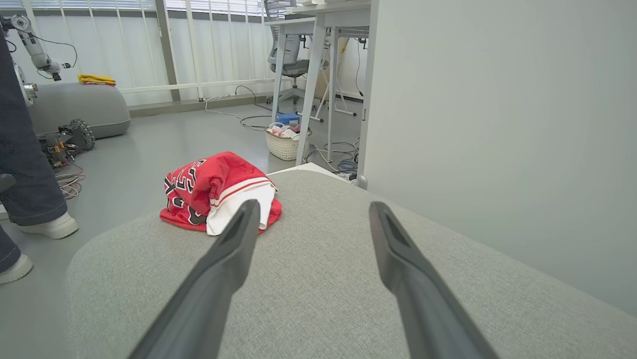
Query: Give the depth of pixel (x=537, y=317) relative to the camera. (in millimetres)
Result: 292 mm
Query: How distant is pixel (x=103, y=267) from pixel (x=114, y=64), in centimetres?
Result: 265.8 cm
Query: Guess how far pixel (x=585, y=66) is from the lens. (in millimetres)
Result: 418 mm
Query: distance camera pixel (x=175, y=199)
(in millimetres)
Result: 436 mm
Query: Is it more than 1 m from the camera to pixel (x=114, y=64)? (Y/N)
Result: Y
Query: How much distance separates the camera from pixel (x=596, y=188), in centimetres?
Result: 44.8 cm
